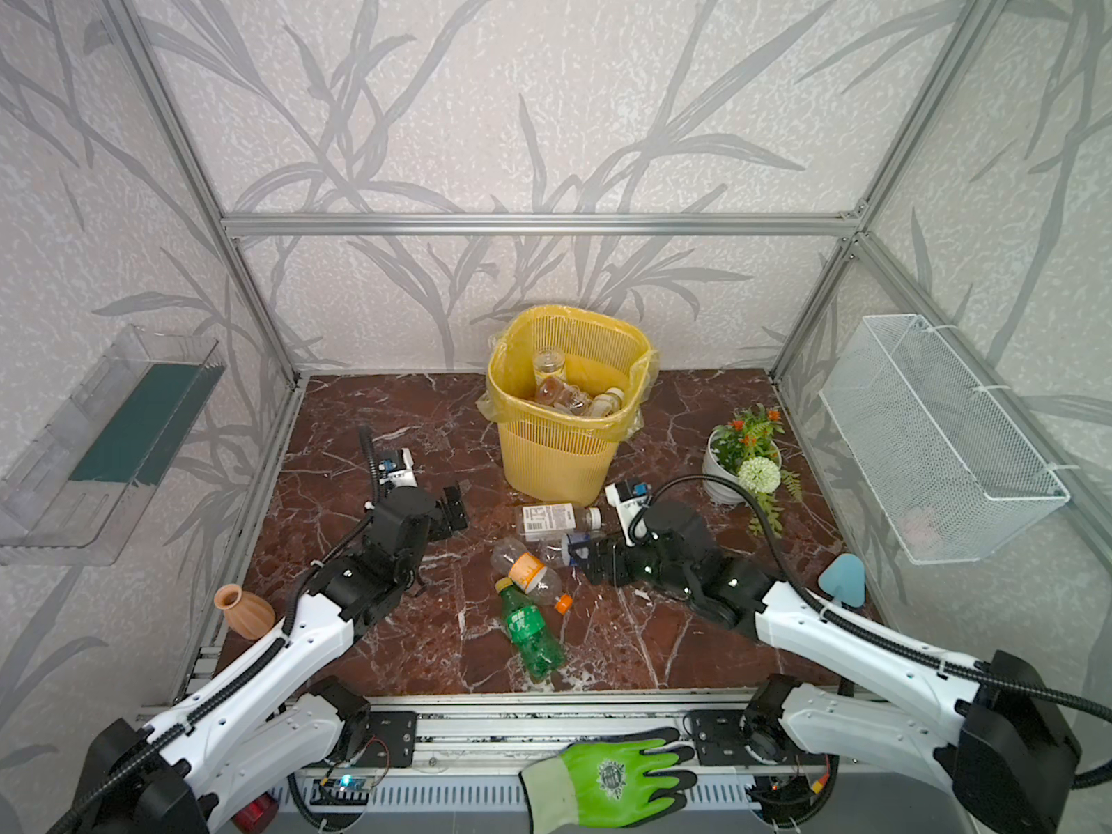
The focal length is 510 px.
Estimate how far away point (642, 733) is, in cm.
76.8
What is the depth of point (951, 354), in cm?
74.8
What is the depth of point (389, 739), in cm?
74.5
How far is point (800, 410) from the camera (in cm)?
119.9
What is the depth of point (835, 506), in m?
1.06
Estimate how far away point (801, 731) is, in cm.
61.6
